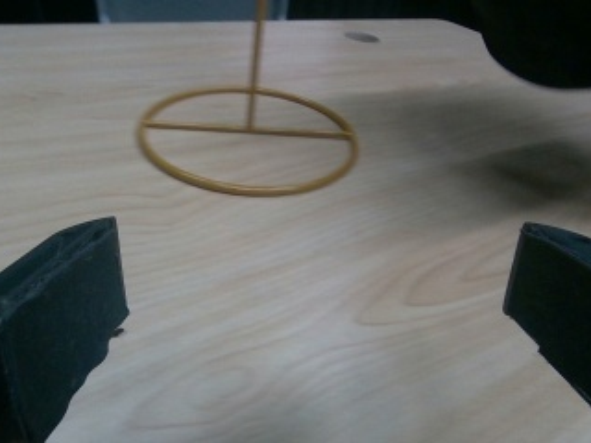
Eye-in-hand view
camera range to point <388, 399> ... 15 centimeters
further back: point <143, 335> or point <204, 37> ... Point <204, 37>
foreground pick, point <104, 408> vs point <12, 322> ... Point <12, 322>
depth reading for point <132, 383> ... 14 centimeters
